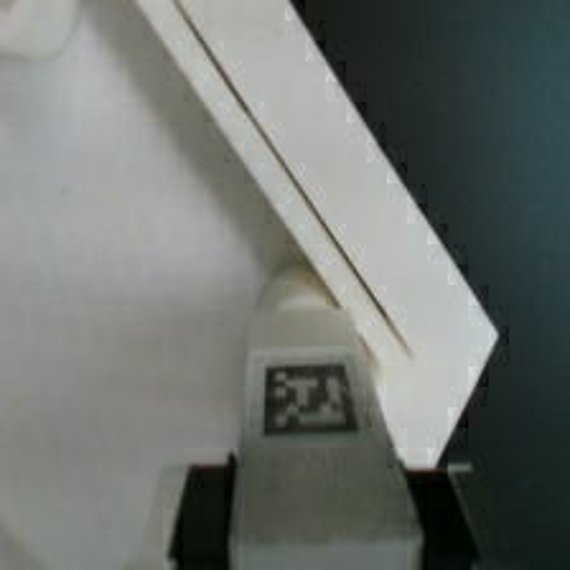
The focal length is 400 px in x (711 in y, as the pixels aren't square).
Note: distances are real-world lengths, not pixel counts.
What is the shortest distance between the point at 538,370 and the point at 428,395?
0.211 ft

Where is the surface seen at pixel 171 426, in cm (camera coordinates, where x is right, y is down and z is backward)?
(-4.5, 3.1, -15.4)

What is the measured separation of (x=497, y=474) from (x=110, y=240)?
16.1 centimetres

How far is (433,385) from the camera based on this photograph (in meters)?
0.13

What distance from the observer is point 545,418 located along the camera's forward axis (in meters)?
0.17

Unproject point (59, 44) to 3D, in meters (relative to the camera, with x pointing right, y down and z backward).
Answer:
(-0.075, -0.044, -0.132)

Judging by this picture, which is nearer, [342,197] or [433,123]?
[342,197]

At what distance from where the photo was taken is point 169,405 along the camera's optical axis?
6.04 inches

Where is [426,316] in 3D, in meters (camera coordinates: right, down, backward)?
(0.043, 0.006, -0.127)

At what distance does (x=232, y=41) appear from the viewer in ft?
0.37

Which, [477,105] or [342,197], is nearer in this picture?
[342,197]

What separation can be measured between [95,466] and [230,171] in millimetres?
82

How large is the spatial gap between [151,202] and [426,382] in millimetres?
100

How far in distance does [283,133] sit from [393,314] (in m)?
0.05

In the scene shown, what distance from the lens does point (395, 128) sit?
14.8cm

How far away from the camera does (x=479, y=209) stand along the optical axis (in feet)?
0.50

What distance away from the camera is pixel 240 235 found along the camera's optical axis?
0.15 metres

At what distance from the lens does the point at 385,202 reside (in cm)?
12.2

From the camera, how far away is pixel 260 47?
0.375 feet

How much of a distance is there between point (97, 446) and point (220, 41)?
0.10 m

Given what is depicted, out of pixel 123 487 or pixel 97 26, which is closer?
pixel 97 26
